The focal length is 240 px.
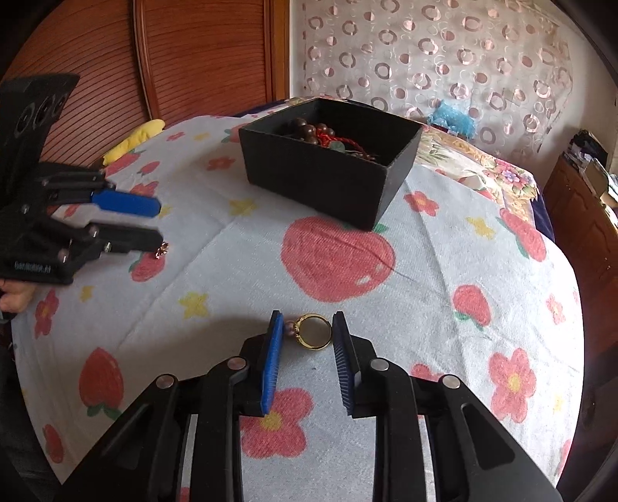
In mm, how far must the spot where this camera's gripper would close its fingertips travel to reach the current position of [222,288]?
60

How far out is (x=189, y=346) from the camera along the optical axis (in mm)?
119

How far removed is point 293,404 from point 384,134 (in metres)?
0.249

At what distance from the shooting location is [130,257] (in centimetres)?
15.9

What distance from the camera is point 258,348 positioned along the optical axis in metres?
0.089

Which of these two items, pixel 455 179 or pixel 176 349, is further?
pixel 455 179

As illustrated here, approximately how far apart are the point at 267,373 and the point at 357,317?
0.072m

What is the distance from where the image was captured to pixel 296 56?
1587 millimetres

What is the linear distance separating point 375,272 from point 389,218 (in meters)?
0.057

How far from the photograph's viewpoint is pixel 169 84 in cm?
60.4

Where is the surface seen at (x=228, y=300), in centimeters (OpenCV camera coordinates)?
(-4.8, 2.4, 13.9)

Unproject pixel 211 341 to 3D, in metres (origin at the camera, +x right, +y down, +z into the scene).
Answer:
(-0.054, 0.046, 0.122)

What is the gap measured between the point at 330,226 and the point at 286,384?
0.376 ft

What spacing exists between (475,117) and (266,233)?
79.43 inches

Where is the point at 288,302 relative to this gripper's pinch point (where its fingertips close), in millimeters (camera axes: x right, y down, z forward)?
(-12, -12, 9)

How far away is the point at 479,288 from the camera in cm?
14.2

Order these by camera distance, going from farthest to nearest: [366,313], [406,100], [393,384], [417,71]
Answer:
[406,100] > [417,71] > [366,313] > [393,384]

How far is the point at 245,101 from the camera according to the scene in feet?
3.256

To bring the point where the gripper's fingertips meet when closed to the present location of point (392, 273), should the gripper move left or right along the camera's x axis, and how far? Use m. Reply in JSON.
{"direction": "right", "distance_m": 0.055}

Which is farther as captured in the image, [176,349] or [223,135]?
[223,135]

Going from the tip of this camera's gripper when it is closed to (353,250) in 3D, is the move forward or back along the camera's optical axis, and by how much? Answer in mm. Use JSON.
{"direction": "forward", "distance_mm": 34}

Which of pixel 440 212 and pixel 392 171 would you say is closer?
pixel 392 171

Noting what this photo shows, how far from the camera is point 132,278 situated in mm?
146

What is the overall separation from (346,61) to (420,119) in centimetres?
78.9

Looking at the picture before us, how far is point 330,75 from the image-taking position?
1610 millimetres

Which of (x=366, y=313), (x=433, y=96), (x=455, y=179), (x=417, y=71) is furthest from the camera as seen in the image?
(x=433, y=96)

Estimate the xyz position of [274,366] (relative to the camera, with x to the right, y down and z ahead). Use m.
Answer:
(-0.013, 0.043, 0.088)
